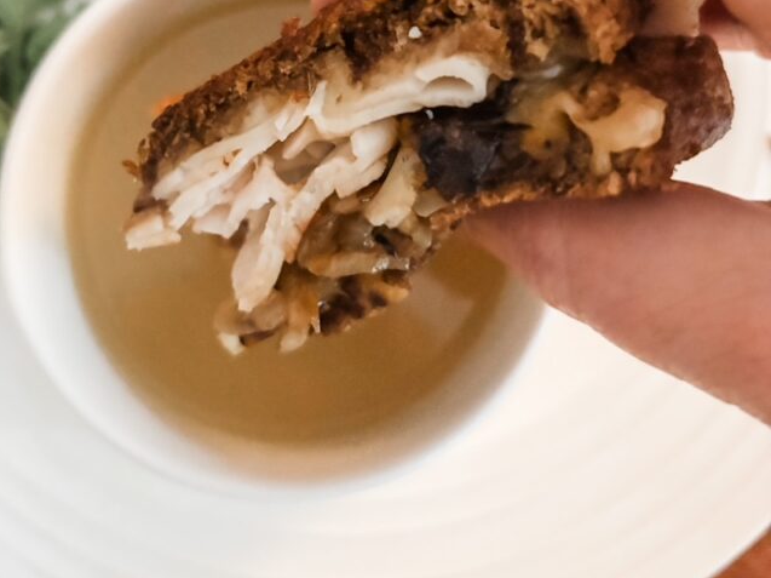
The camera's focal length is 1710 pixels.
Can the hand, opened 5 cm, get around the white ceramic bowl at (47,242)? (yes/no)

No

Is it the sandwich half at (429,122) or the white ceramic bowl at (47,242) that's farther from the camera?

white ceramic bowl

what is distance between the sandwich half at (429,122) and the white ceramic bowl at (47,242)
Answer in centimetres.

10

